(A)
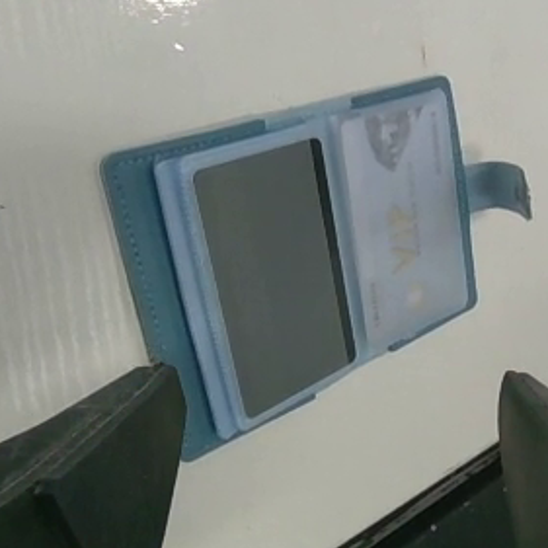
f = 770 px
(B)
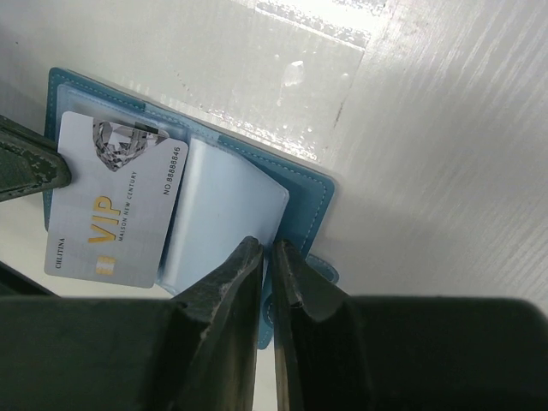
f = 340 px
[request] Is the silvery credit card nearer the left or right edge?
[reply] left
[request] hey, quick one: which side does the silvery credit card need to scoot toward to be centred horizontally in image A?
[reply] left
